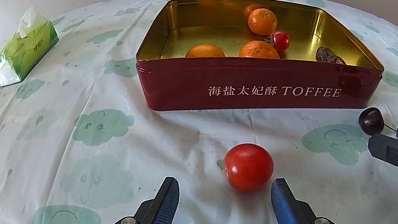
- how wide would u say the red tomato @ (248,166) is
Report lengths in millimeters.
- 31mm
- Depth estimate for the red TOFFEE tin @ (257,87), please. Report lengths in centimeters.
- 16.7cm
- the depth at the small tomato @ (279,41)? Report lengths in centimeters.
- 23.6cm
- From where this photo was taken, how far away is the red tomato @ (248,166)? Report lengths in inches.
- 4.8in
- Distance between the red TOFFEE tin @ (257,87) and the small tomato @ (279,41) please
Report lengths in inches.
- 4.3in
